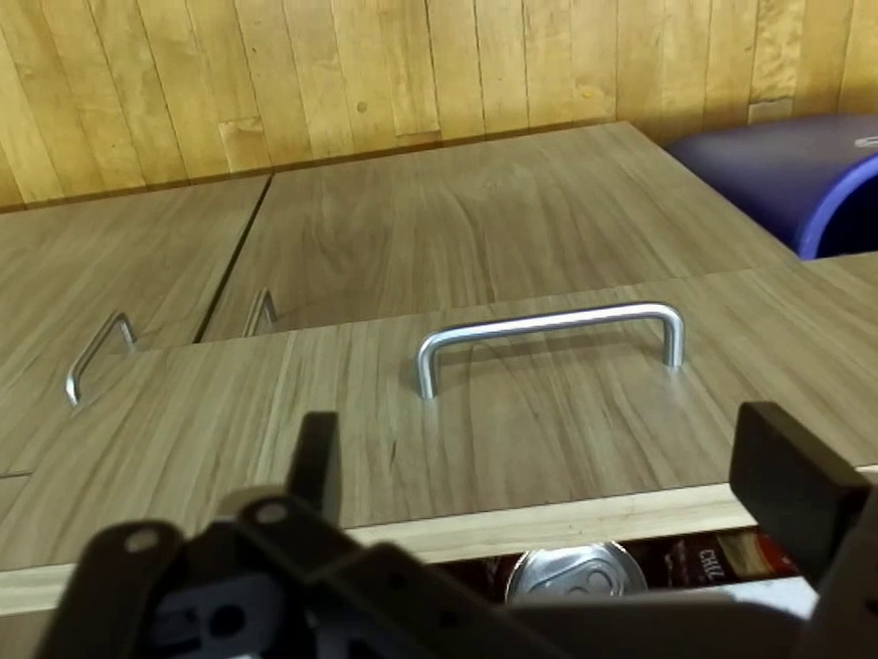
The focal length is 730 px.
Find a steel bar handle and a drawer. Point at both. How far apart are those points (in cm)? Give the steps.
Steel bar handle: pixel (259, 308), depth ≈ 55.9 cm
Drawer: pixel (559, 212), depth ≈ 66.0 cm
Gap in the image plane ≈ 26.7 cm
Depth gap = 66.0 - 55.9 = 10.1 cm
Distance = √(gap in the image plane² + depth gap²) = √(26.7² + 10.1²) = 28.5 cm
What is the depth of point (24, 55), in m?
0.921
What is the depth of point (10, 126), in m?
0.962
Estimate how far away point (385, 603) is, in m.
0.086
